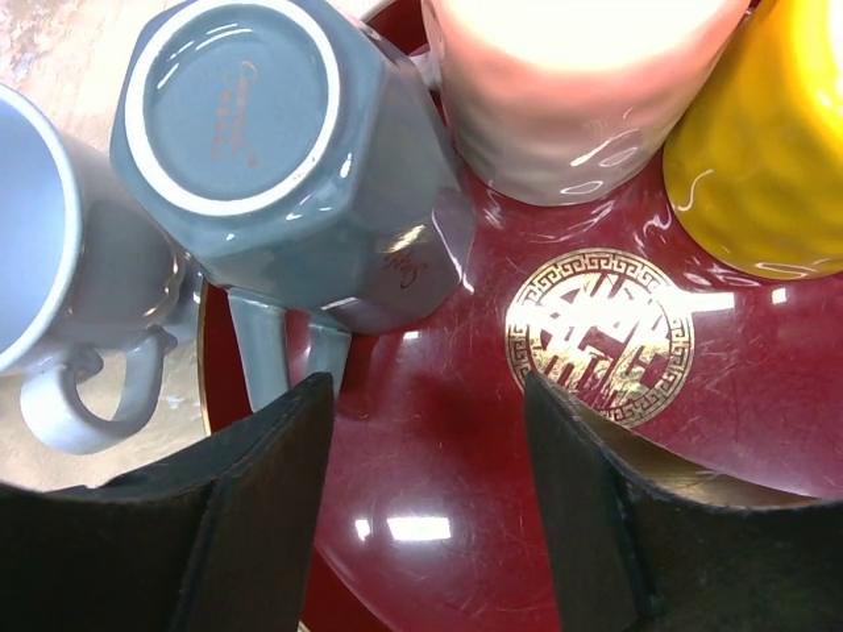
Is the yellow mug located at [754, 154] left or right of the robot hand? right
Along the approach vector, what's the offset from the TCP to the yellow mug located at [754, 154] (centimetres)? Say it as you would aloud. four centimetres
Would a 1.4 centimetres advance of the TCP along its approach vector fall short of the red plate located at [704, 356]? yes
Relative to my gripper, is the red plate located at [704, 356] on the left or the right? right
